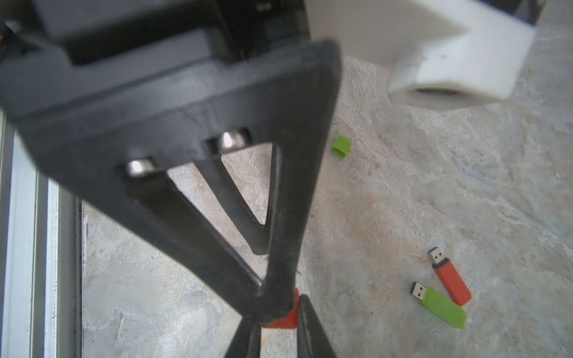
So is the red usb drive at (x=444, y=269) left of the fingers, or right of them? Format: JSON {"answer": "right"}
